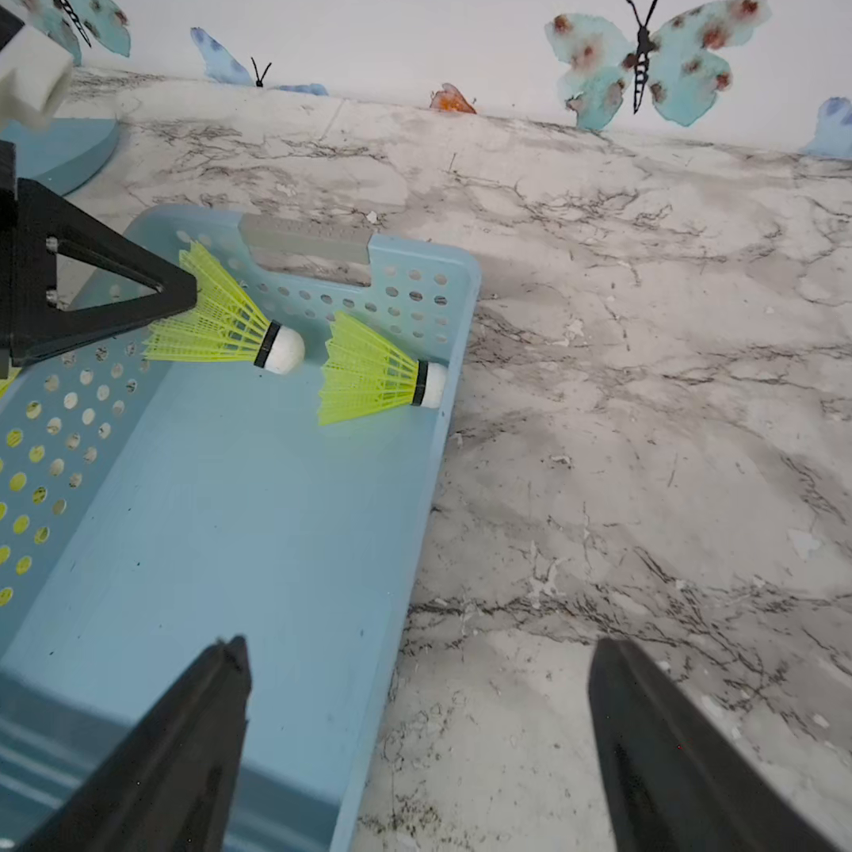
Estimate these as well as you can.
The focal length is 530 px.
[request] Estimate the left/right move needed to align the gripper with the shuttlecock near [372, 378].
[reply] 0.8 inches to the left
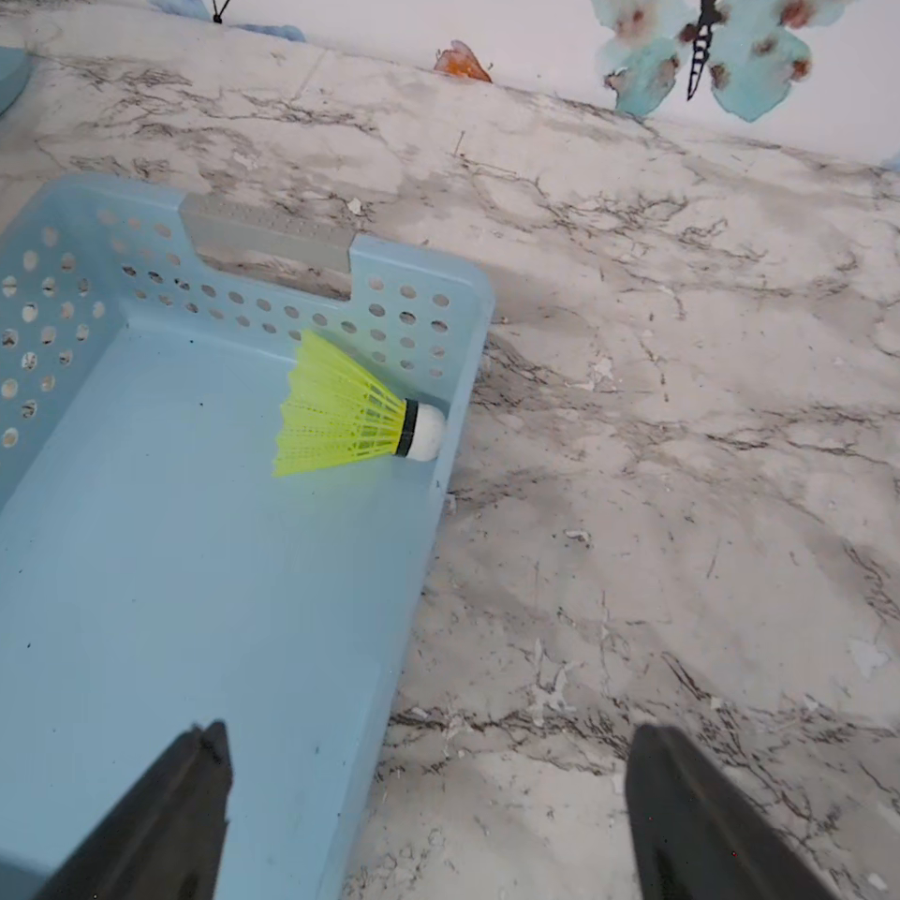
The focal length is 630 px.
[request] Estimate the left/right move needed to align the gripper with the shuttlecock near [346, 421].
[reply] 1.2 inches to the left
